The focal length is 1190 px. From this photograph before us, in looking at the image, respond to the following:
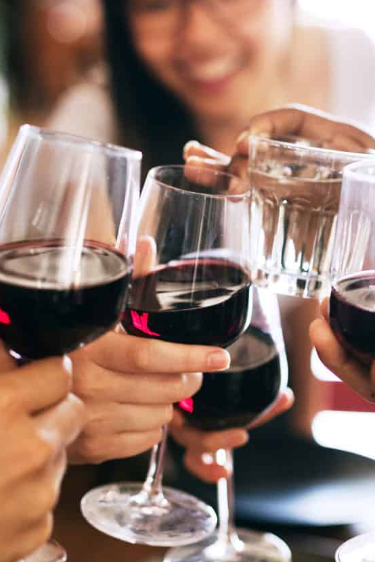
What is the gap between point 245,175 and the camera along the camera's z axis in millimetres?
863

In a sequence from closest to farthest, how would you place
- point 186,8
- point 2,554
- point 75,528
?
point 2,554
point 75,528
point 186,8

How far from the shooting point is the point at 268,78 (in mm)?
2065

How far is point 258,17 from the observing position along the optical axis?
189 cm

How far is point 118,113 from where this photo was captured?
2.10 meters

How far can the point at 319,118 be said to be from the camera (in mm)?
913

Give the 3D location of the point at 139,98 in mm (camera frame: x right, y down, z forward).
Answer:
(-82, -316, 2062)

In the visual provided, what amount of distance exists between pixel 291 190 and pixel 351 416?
2.60 ft

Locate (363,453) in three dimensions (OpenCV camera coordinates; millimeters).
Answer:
(207, 203, 1399)

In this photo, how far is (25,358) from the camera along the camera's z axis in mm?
762

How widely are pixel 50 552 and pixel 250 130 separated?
34 centimetres

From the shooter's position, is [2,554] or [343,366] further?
[343,366]

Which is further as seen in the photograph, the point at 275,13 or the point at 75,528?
the point at 275,13

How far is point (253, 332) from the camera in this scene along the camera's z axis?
912mm

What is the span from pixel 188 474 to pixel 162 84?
87 cm

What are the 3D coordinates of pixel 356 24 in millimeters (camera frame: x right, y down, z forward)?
(474, -721, 3312)

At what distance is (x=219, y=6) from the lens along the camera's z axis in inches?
71.4

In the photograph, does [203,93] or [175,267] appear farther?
[203,93]

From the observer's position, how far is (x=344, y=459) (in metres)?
1.38

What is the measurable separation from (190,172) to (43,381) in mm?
211

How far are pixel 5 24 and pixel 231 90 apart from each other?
5.85m

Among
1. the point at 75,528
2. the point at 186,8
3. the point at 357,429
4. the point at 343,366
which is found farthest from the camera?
the point at 186,8

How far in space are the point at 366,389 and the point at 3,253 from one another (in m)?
0.27
